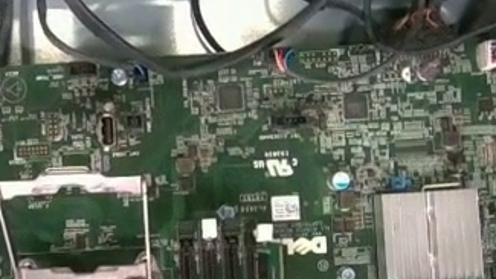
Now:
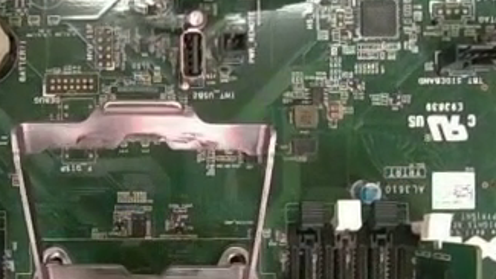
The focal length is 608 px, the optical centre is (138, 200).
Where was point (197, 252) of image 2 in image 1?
[119, 256]
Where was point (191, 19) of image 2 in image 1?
[106, 107]
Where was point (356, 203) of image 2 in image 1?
[213, 220]
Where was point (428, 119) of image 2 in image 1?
[266, 162]
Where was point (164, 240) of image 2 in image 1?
[97, 249]
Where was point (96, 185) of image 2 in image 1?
[52, 216]
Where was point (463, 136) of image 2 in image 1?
[290, 172]
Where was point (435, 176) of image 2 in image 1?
[273, 199]
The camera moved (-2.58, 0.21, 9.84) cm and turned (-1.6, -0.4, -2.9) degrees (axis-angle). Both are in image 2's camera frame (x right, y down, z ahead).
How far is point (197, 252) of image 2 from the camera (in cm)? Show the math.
Same point in image 1: (119, 256)
Lens distortion: small
Without the rotation = (119, 256) rotated by (1.6, 0.4, 2.9) degrees = (121, 238)
Parallax in x = 121 - 197 = -76 px
Pixels from centre = 121 - 138 = -17 px
Depth = (focal length * move right - pixels from centre * move ahead) / parallax = (608 * (-2.58) - (-17) * 9.84) / (-76) = (-1568.64 - (-167.28)) / (-76) = -1401.36 / (-76) = 18.4 cm
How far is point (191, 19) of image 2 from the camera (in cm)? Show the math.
Same point in image 1: (106, 107)
Lens distortion: small
Without the rotation = (106, 107) rotated by (1.6, 0.4, 2.9) degrees = (115, 88)
Parallax in x = 115 - 191 = -76 px
Pixels from centre = 115 - 138 = -23 px
Depth = (focal length * move right - pixels from centre * move ahead) / parallax = (608 * (-2.58) - (-23) * 9.84) / (-76) = (-1568.64 - (-226.32)) / (-76) = -1342.32 / (-76) = 17.7 cm
